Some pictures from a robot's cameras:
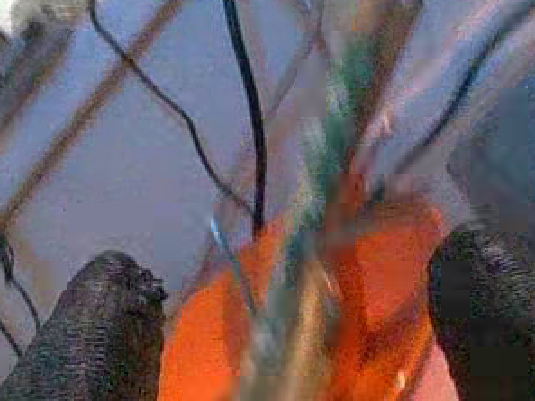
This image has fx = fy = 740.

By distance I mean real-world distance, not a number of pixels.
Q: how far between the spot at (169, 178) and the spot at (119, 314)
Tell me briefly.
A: Approximately 43.5 centimetres.
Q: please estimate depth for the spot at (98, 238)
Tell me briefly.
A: About 53.6 centimetres from the camera.
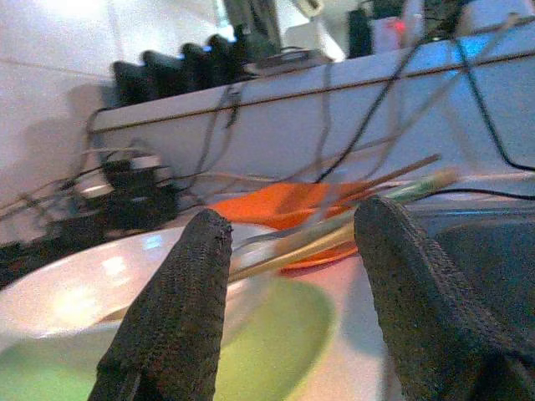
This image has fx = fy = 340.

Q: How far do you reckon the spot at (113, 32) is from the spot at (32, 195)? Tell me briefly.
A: 46.2 centimetres or so.
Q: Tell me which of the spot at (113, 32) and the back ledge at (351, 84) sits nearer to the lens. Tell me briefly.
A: I'd say the back ledge at (351, 84).
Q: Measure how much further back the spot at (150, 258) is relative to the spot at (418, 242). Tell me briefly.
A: Depth difference is 19.9 centimetres.
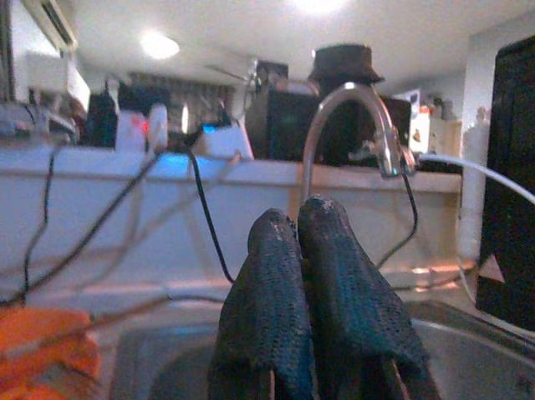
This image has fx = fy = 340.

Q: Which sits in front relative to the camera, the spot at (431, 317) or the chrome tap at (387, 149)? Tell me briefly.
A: Closer: the chrome tap at (387, 149)
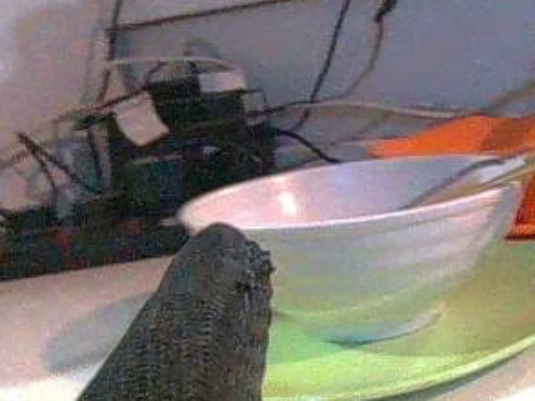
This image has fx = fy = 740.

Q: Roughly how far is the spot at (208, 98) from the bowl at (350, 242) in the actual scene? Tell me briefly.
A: Estimated: 51.2 centimetres.
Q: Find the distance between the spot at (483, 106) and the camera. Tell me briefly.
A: 70.0 centimetres or so.
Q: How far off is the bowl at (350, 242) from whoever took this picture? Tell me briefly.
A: It's 28.5 centimetres away.
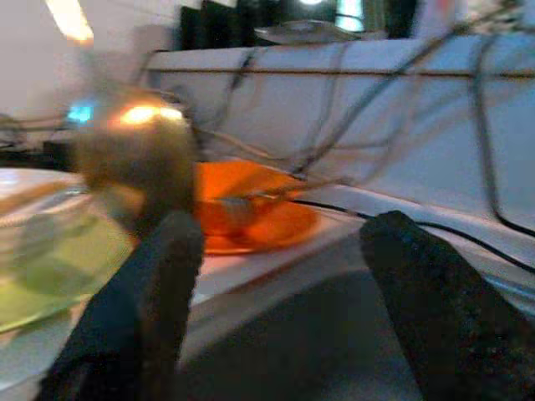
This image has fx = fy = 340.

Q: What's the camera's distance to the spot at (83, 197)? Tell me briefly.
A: Depth: 25.3 centimetres.
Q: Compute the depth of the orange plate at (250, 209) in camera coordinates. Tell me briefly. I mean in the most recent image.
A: Roughly 30.5 centimetres.
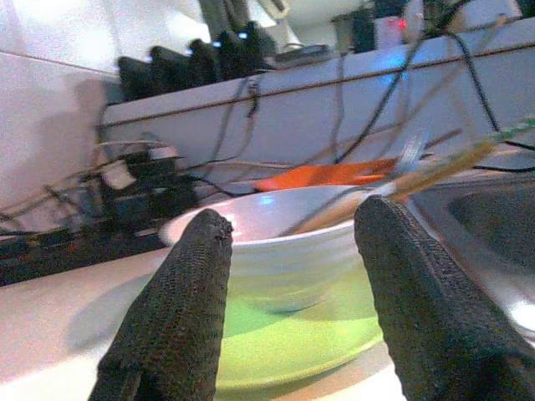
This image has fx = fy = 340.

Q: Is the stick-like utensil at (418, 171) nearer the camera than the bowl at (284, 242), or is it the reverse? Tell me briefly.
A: the bowl
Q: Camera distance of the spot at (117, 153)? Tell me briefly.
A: It's about 72.5 centimetres away.
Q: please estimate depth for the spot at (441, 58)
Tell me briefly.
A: 53.5 centimetres.
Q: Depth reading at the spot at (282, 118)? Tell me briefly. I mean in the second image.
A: About 57.6 centimetres.
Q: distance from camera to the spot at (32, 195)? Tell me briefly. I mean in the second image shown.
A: It's 63.4 centimetres away.
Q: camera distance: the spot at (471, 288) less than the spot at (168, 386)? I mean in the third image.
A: no
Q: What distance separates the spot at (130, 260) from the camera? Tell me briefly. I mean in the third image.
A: Somewhere near 48.1 centimetres.
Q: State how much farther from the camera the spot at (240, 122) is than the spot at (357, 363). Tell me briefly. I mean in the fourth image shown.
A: Looks like 46.1 centimetres.
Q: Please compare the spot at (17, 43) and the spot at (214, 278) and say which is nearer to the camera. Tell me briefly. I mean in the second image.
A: Going with the spot at (214, 278).
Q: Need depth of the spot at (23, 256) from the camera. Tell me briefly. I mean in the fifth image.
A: 22.9 centimetres.
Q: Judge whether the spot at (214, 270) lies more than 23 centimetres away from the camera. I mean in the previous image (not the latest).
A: yes
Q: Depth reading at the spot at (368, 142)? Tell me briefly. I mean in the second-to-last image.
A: Looks like 44.7 centimetres.
